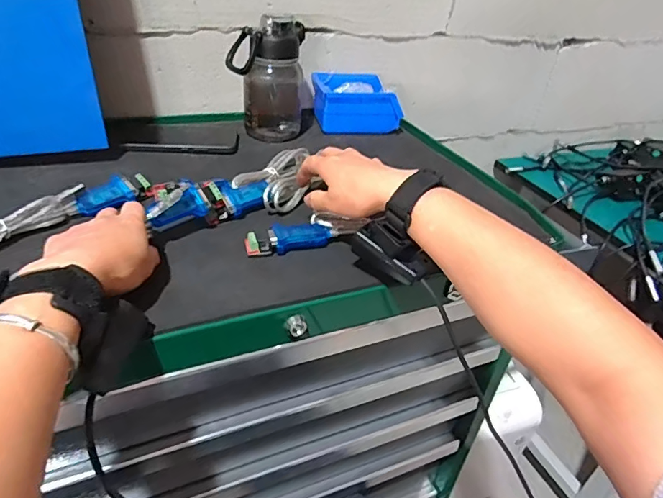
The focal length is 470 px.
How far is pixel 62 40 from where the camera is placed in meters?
0.527

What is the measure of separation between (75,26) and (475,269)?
1.665ft

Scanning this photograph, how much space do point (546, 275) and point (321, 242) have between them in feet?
0.760

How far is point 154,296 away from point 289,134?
440mm

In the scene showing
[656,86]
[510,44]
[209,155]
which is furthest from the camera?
[656,86]

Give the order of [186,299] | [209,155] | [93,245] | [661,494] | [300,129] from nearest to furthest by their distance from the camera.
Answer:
[661,494], [93,245], [186,299], [209,155], [300,129]

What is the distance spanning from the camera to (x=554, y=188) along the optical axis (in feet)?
3.309

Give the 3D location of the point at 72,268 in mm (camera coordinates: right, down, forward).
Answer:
(-168, 12, 304)

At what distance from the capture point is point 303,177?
53.3 cm

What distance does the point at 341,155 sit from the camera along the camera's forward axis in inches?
18.52

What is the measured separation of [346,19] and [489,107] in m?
0.427

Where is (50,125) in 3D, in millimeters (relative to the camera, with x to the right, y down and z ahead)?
(-345, -152, 575)

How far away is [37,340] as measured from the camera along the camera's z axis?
265 mm

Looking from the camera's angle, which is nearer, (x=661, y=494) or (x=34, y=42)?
(x=661, y=494)

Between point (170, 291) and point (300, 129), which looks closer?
point (170, 291)

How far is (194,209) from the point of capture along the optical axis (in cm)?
48.0

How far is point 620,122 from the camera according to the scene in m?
1.231

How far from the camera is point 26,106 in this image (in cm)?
55.8

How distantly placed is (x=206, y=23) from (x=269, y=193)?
34.6cm

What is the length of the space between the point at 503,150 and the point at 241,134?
2.211 ft

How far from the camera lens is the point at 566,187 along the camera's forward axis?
1.024 meters

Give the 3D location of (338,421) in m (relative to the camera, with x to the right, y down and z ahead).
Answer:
(0.009, 0.222, 0.604)

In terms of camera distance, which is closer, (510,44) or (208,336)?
(208,336)
